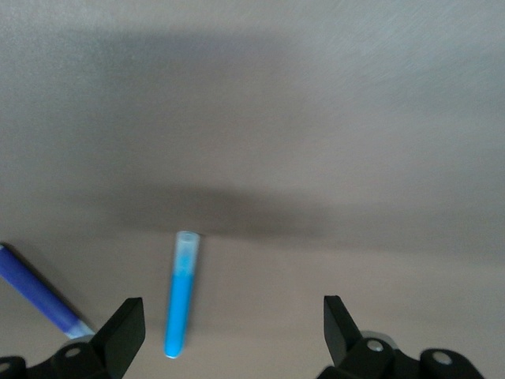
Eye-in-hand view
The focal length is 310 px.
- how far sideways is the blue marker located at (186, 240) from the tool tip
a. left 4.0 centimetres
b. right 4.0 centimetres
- a
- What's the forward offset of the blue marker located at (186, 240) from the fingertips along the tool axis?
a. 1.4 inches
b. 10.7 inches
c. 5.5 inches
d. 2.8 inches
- d
